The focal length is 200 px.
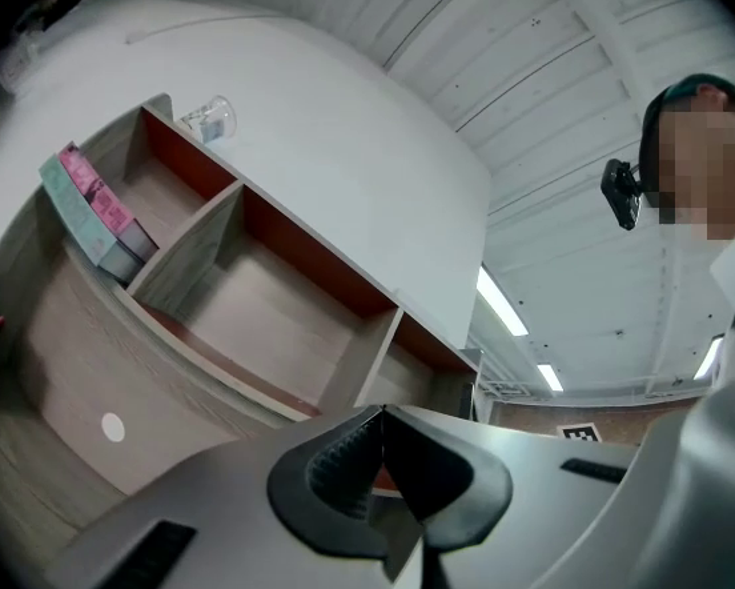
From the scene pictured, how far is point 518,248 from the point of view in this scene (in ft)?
5.316

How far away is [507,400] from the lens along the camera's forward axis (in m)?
4.037

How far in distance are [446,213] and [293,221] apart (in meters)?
0.630

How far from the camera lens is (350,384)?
0.909 ft

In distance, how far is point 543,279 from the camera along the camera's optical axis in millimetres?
1682

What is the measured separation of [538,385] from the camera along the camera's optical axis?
328.7 centimetres

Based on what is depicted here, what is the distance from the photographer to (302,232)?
0.277m

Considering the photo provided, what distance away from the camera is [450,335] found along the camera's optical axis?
0.542m

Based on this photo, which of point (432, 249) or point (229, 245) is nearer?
point (229, 245)

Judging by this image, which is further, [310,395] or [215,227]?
[310,395]

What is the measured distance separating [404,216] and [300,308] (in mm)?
403

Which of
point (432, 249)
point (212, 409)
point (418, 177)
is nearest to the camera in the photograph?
point (212, 409)

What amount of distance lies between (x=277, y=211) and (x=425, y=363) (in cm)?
43.8

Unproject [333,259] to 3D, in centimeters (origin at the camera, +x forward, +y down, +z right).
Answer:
(29.6, -5.3, -5.0)

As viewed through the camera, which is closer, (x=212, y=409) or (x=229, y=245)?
(x=212, y=409)

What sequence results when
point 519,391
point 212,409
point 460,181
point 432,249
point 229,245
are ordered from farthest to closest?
point 519,391 > point 460,181 > point 432,249 > point 229,245 > point 212,409

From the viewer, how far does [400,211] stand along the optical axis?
1.860 ft

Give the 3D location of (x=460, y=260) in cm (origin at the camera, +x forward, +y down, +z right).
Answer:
(66.9, -12.4, 32.6)

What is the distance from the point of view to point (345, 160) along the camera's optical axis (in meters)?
0.511

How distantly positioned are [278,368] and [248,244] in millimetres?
227

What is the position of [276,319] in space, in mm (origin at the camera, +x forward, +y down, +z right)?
(333, 41, -159)

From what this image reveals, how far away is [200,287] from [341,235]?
29.4 centimetres

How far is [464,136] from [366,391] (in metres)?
1.740
